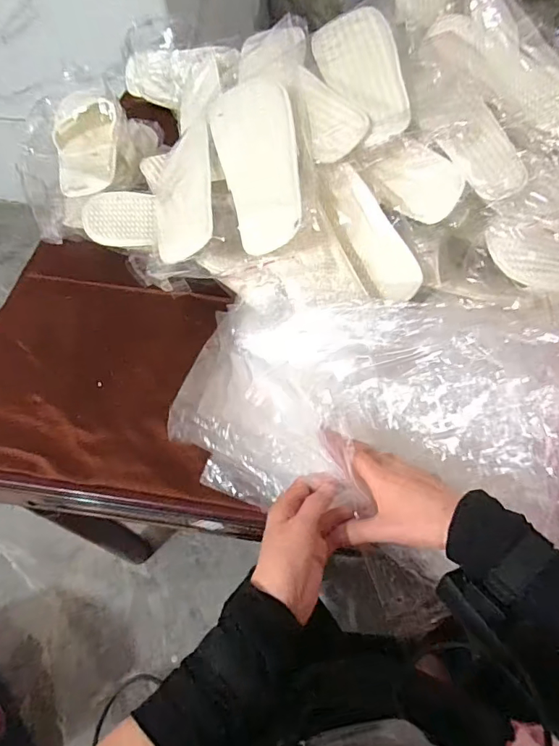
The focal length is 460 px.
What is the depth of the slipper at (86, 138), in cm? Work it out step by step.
Edge pixels: (88, 92), (81, 197)
Actual size across the view ≈ 16.7 cm
Size in pixels = √((88 − 81)² + (197 − 92)²) = 105 px
Distance = focal length × actual size / size in pixels = 460 × 16.7 / 105 = 73.2 cm
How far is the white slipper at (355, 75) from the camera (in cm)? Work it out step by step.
Edge pixels: (340, 16), (390, 139)
Actual size across the view ≈ 18.1 cm
Size in pixels = √((390 − 340)² + (139 − 16)²) = 133 px
Distance = focal length × actual size / size in pixels = 460 × 18.1 / 133 = 62.6 cm
